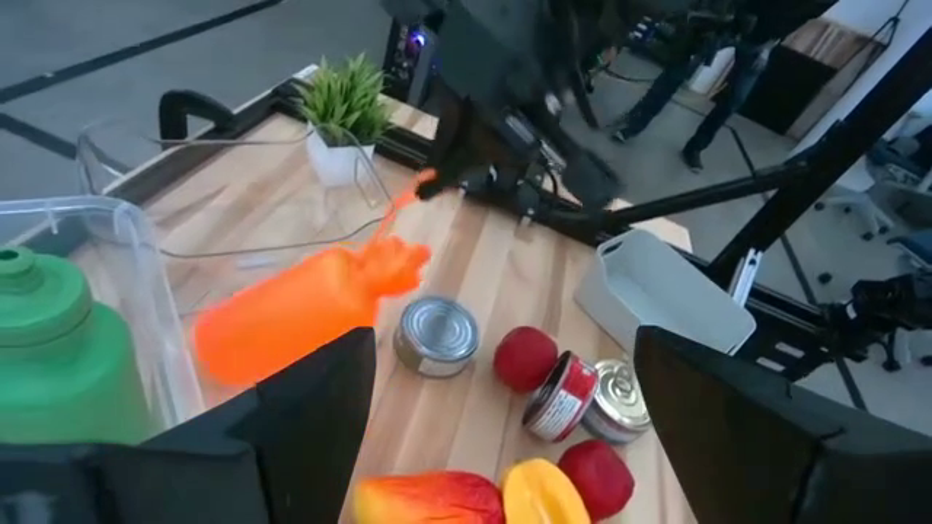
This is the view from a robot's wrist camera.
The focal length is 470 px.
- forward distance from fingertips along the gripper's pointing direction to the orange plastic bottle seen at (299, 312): 8.2 in
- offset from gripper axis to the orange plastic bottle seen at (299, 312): left by 5.2 in; down by 3.6 in
